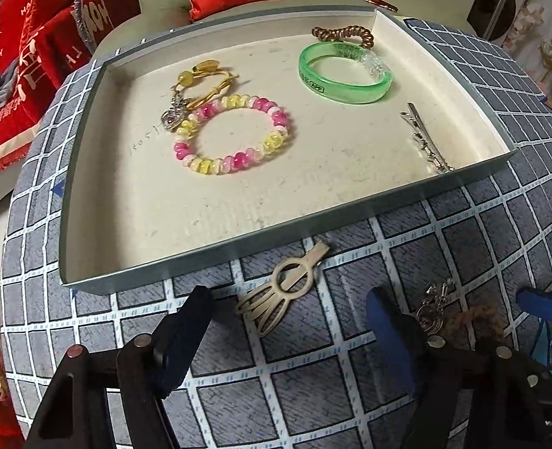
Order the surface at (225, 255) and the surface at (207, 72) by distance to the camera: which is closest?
the surface at (225, 255)
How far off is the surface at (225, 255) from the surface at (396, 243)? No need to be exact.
~0.09 m
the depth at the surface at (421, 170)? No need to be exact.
~0.14 m
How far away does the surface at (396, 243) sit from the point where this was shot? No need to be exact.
~0.13 m
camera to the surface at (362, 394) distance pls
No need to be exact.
~0.10 m
